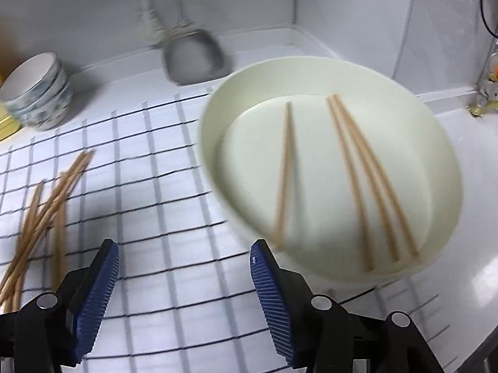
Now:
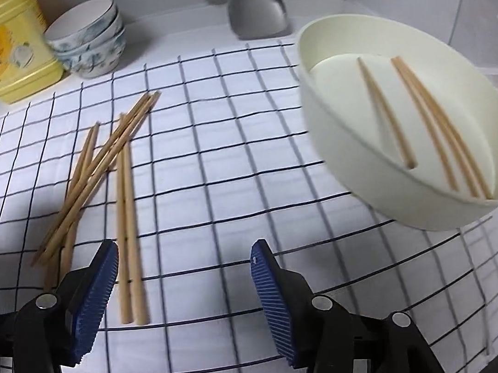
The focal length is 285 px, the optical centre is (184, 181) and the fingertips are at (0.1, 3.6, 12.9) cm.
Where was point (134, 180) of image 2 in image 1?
[67, 237]
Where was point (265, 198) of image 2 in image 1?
[167, 258]
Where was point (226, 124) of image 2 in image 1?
[146, 184]
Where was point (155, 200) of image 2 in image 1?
[81, 257]
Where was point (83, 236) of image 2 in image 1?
[28, 284]
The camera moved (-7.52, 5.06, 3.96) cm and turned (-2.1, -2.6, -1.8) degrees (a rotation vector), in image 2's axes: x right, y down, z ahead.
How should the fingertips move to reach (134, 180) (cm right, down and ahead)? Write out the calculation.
Match in image 1: (67, 237)
Lens distortion: too large to triangulate
Depth ≈ 27.5 cm
Right of the camera = (x - centre x) * depth / focal length = (134 - 184) * 27.5 / 285 = -4.8 cm
Down from the camera = (y - centre y) * depth / focal length = (180 - 181) * 27.5 / 285 = -0.1 cm
Offset = (right, down, depth) - fingertips = (-4.8, -0.1, 27.5) - (0.1, 3.6, 12.9) = (-4.9, -3.7, 14.6) cm
Would the fingertips close on that exact spot? no
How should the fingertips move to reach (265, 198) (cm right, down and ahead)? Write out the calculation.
Match in image 1: (167, 258)
Lens distortion: small
Without the rotation = (167, 258) rotated by (2.1, 2.6, 1.8) degrees = (178, 246)
Disparity in x = 178 - 265 = -87 px
Pixels from centre = 178 - 184 = -6 px
Depth = (focal length * move right - pixels from centre * move ahead) / disparity = (285 * (-7.52) - (-6) * 3.96) / (-87) = (-2143.2 - (-23.76)) / (-87) = -2119.44 / (-87) = 24.4 cm
Right of the camera ≈ 7.2 cm
Down from the camera ≈ 1.5 cm
Offset = (right, down, depth) - fingertips = (7.2, 1.5, 24.4) - (0.1, 3.6, 12.9) = (7.1, -2.1, 11.5) cm
Would the fingertips close on that exact spot? no
